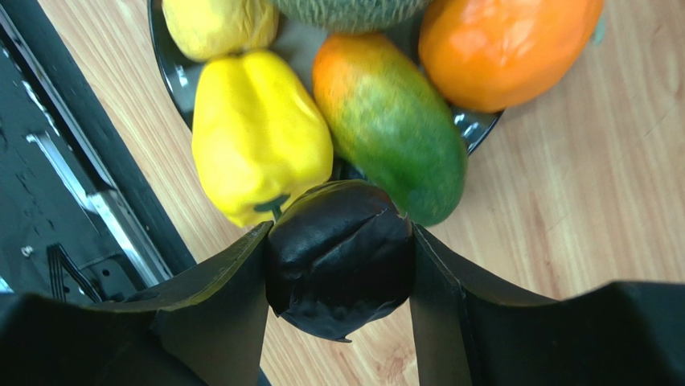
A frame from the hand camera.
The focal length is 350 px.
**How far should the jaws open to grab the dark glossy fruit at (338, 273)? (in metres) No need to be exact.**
0.06

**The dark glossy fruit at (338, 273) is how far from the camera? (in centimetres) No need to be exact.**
12

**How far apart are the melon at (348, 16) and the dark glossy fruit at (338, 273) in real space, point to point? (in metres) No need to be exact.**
0.10

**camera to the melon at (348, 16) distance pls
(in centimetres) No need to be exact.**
14

